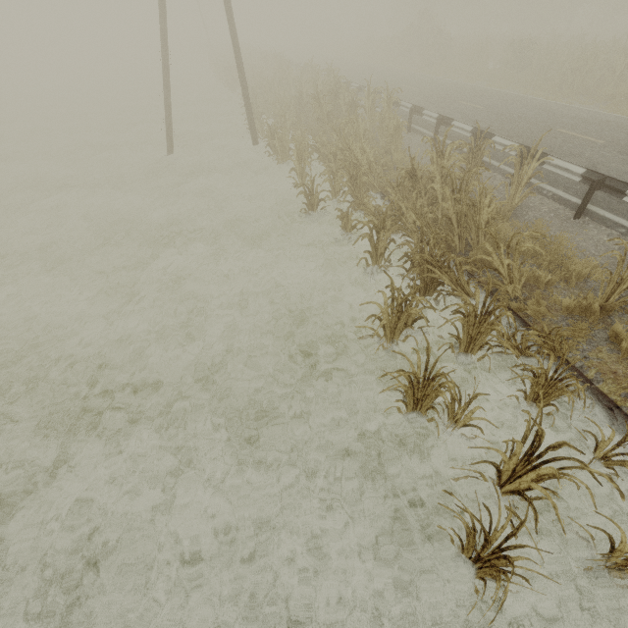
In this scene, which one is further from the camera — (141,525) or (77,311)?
(77,311)

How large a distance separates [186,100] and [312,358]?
2948cm

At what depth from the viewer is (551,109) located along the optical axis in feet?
43.4

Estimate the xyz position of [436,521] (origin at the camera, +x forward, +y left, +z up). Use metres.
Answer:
(3.86, -1.50, -2.55)

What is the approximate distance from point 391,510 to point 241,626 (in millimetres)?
2023

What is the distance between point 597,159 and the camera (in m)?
8.95

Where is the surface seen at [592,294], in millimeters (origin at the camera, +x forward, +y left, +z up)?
(4793, -4246, 292)

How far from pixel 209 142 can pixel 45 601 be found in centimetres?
1777

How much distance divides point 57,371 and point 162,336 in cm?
195

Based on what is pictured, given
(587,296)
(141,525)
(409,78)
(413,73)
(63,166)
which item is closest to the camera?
(141,525)

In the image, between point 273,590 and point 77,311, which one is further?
point 77,311

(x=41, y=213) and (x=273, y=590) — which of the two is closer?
(x=273, y=590)

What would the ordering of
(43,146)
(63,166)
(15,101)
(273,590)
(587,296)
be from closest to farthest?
(273,590) → (587,296) → (63,166) → (43,146) → (15,101)

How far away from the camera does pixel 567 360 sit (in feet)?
15.5

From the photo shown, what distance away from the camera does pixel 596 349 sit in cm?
463

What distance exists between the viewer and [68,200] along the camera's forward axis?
39.3ft

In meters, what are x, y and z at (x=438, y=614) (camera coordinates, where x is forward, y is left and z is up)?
(3.27, -1.29, -3.13)

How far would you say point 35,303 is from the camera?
7.62 metres

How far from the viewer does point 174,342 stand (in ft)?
20.8

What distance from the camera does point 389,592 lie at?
3420 millimetres

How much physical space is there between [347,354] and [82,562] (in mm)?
4575
